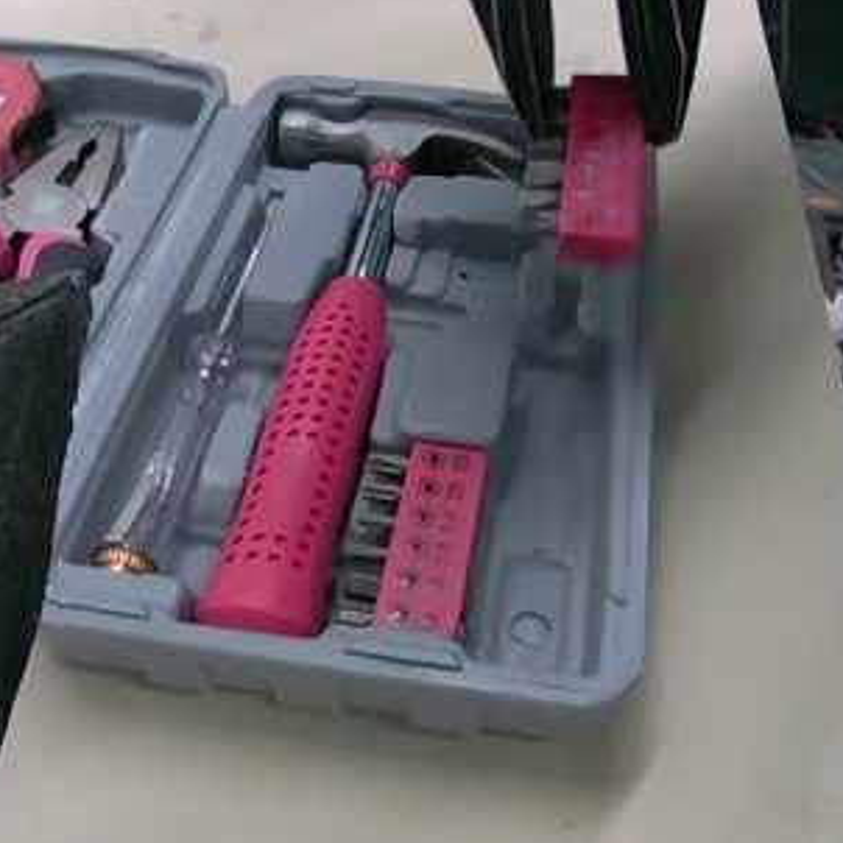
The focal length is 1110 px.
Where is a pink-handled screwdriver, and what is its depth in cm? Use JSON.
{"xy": [269, 584], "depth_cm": 21.1}
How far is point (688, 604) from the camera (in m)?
0.235
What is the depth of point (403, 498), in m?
0.229
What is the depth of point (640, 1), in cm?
24.2
